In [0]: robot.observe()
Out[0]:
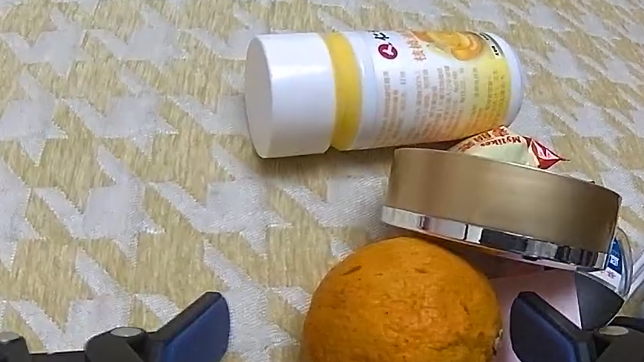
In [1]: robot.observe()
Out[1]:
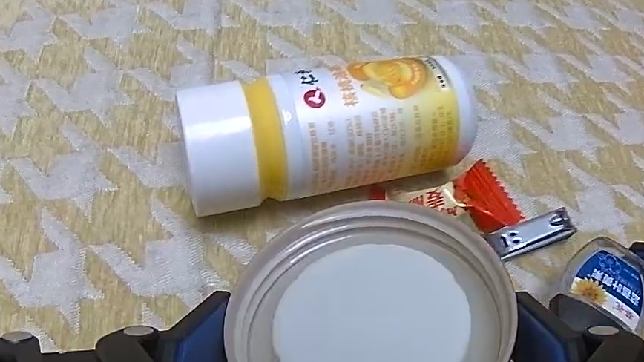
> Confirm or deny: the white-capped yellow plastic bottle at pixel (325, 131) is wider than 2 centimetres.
Yes.
